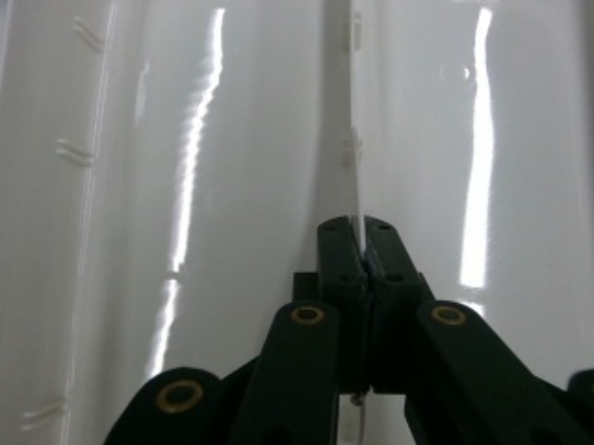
- Quick one: depth of the thin white panel seen at <355, 139>? (Unit: centimetres) No need to be exact.
- 19 cm.
- Quick one: depth of the spot at pixel <123, 232>? (Unit: centimetres) No need to be exact.
- 19 cm.
- Quick one: depth of the spot at pixel <30, 210>? (Unit: centimetres) No need to be exact.
- 16 cm.
